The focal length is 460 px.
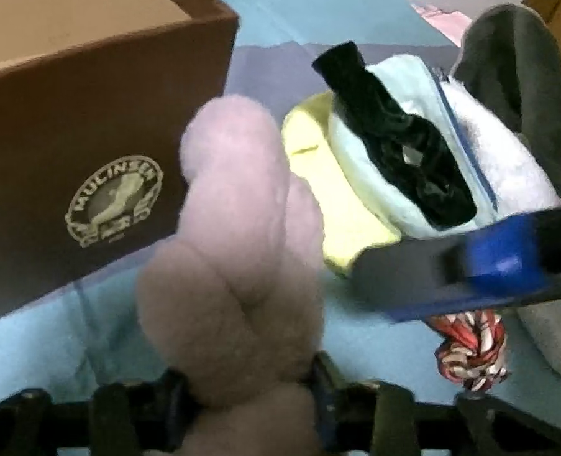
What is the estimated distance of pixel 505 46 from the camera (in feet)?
1.007

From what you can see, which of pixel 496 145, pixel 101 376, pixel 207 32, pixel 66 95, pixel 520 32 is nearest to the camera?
pixel 66 95

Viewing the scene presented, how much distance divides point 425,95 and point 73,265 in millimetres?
198

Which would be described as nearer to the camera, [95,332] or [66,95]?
[66,95]

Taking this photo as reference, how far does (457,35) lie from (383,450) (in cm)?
88.8

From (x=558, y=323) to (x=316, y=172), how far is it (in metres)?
0.170

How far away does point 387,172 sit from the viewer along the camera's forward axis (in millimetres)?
226

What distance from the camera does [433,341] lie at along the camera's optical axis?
0.222m

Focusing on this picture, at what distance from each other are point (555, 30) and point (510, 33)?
1.369m

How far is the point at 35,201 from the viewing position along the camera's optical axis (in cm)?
14.0

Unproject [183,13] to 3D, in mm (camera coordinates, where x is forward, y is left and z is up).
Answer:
(166, 37, 85)

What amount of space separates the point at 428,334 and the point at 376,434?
157mm

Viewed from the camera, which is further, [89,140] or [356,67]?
[356,67]

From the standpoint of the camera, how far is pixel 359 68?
225 millimetres

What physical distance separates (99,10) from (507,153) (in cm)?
23.8

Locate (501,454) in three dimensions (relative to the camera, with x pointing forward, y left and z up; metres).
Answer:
(0.066, -0.038, -0.038)

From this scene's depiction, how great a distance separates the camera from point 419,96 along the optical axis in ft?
0.799

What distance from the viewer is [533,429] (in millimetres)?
73

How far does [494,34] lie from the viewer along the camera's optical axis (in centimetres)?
30.8

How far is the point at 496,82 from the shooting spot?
323 mm

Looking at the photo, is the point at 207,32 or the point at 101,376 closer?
the point at 207,32

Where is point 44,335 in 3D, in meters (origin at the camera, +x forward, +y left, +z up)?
(0.167, 0.095, -0.043)

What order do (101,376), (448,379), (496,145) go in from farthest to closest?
(496,145) → (448,379) → (101,376)
